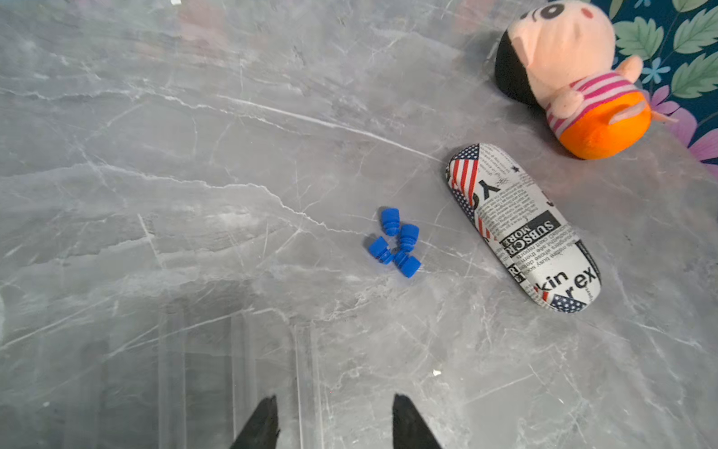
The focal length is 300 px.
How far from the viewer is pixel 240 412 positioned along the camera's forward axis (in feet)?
0.620

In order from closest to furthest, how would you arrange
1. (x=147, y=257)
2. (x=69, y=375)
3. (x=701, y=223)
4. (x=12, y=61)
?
1. (x=69, y=375)
2. (x=147, y=257)
3. (x=12, y=61)
4. (x=701, y=223)

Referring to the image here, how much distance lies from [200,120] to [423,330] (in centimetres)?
27.0

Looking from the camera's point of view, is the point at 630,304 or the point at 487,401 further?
the point at 630,304

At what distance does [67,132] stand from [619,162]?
57.5 centimetres

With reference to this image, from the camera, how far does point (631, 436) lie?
23.6 centimetres

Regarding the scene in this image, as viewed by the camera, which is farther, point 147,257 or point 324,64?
point 324,64

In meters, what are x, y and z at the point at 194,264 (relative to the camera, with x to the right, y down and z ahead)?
(-0.127, 0.029, 0.226)

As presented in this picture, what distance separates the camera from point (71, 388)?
176mm

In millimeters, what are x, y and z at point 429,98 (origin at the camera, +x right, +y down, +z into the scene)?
(81, -136, 368)

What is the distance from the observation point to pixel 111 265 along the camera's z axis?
213 mm

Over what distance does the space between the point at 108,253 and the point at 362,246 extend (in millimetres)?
196

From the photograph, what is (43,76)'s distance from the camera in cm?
27.6

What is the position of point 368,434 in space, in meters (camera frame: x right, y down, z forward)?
(0.006, 0.132, 0.199)

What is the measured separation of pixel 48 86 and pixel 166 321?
0.818 feet

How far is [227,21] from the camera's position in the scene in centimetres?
36.0

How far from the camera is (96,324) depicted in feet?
0.637

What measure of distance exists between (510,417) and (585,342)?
97mm

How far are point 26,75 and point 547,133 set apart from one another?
21.48 inches

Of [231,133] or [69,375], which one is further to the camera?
[231,133]

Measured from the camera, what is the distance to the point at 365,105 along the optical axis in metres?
0.342

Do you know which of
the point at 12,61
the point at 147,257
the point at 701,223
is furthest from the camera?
the point at 701,223

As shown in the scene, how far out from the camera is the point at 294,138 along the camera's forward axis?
0.301m
